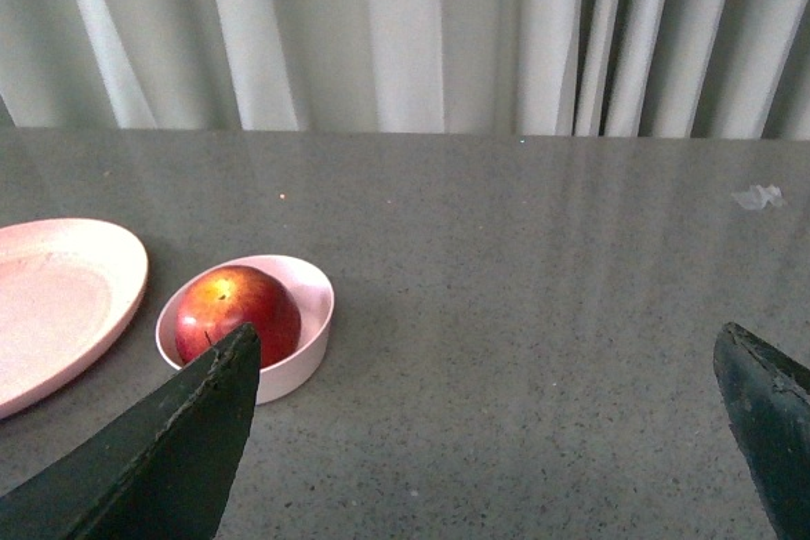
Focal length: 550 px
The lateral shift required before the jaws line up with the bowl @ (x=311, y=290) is 4.4 inches to the left.
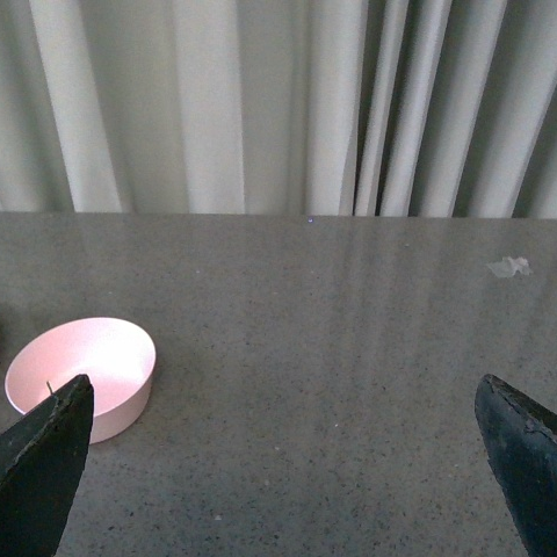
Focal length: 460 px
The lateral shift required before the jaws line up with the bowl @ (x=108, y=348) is 5.5 inches to the left.
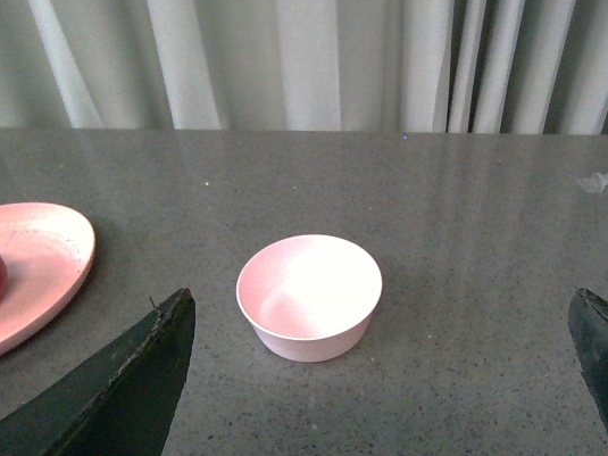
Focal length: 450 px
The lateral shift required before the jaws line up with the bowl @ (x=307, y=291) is 1.7 inches to the left.
